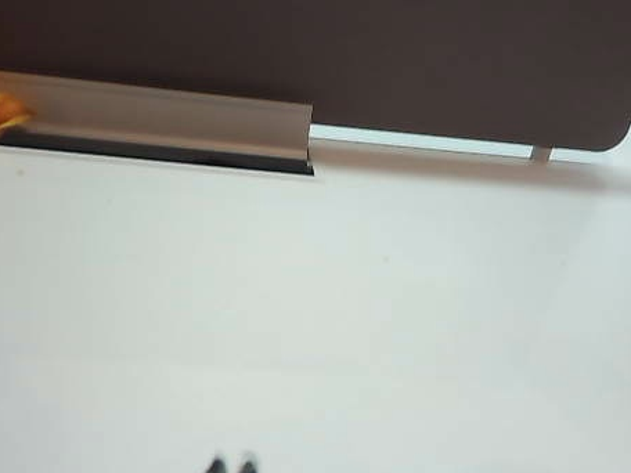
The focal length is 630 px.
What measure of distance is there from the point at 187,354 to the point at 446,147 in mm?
562

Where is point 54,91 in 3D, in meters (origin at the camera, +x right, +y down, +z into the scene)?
(-0.295, -0.163, 0.701)

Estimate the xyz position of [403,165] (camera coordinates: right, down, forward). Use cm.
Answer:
(10.5, -8.6, 75.7)

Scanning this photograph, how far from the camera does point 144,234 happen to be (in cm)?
51.2

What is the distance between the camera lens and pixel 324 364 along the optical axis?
39.3 cm

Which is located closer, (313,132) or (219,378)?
(219,378)

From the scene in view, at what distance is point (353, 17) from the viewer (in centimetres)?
72.4

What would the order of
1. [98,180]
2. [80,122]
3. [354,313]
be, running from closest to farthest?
[354,313] < [98,180] < [80,122]

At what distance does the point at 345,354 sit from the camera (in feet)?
1.328

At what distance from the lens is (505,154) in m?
0.854

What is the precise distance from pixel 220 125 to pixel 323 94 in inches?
5.19

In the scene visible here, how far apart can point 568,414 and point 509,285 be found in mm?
152

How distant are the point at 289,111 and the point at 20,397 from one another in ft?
1.601

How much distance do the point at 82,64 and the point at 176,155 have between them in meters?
0.163

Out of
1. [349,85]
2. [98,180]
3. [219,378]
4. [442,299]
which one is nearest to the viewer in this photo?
[219,378]

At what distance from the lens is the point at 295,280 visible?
1.576ft

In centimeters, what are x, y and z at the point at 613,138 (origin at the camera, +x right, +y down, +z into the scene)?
(38.8, -12.7, 83.6)

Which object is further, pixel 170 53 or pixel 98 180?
pixel 170 53

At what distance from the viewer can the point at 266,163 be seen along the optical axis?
0.699 meters

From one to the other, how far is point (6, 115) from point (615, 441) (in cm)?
63.9

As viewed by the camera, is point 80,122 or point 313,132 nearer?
point 80,122

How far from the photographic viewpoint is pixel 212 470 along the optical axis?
12.00 inches

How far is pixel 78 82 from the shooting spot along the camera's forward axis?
2.297 ft
